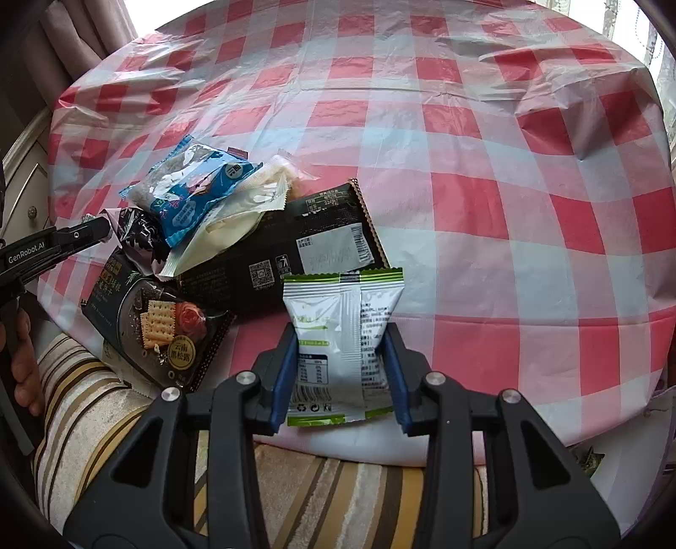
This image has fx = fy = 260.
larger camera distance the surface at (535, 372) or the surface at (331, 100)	surface at (331, 100)
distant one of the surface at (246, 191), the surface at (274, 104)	surface at (274, 104)
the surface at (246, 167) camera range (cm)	15.9
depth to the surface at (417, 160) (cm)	19.0
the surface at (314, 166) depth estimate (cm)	19.6
